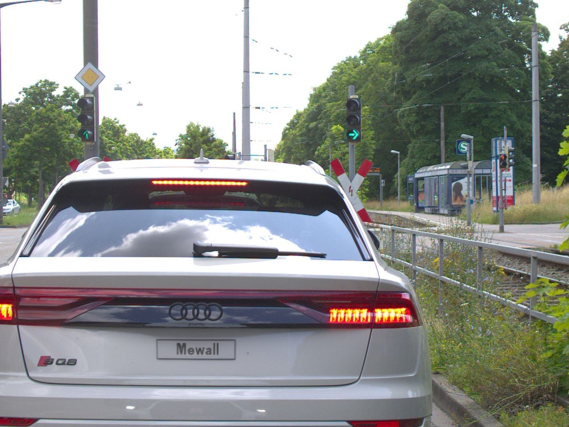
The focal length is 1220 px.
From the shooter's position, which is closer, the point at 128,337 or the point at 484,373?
the point at 128,337

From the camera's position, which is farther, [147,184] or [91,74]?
[91,74]

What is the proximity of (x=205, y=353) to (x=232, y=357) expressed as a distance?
0.11 meters

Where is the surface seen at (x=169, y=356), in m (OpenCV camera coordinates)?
(-0.43, 0.52, 4.51)

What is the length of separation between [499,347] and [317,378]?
13.5 ft

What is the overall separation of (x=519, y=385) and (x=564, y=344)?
0.39 m

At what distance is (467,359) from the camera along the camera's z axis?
808cm

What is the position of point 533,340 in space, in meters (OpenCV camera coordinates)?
(1.70, 0.86, 8.34)

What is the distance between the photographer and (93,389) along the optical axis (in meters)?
4.50

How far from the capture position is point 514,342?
8190 millimetres

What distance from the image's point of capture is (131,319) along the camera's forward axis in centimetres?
459

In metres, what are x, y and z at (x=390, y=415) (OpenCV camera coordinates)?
(0.40, 0.75, 4.56)

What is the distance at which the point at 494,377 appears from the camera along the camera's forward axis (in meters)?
7.87

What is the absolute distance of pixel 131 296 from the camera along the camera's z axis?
4.52 meters

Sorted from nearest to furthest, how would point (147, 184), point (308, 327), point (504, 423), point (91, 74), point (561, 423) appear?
point (308, 327)
point (147, 184)
point (561, 423)
point (504, 423)
point (91, 74)

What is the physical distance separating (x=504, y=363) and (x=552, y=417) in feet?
2.54

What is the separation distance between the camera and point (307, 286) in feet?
15.1

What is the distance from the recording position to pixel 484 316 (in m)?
9.75

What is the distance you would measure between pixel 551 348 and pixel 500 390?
0.49 m

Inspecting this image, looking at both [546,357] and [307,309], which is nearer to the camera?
[307,309]

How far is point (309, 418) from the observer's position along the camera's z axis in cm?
448

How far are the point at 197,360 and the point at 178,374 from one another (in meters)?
0.09

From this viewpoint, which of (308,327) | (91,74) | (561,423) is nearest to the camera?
(308,327)
